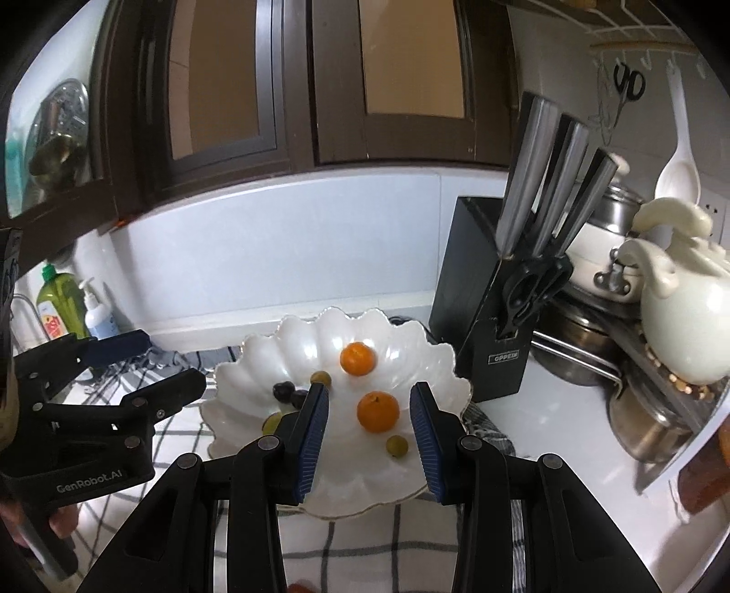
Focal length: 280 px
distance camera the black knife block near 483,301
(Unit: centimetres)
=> around 25.2 cm
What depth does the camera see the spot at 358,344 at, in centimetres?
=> around 36.8 cm
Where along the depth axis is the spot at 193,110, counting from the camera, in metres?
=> around 0.358 m
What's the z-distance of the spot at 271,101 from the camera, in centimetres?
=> around 37.9 cm
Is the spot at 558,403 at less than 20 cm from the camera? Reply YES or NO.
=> NO
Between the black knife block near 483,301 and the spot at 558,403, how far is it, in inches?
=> around 8.1 in
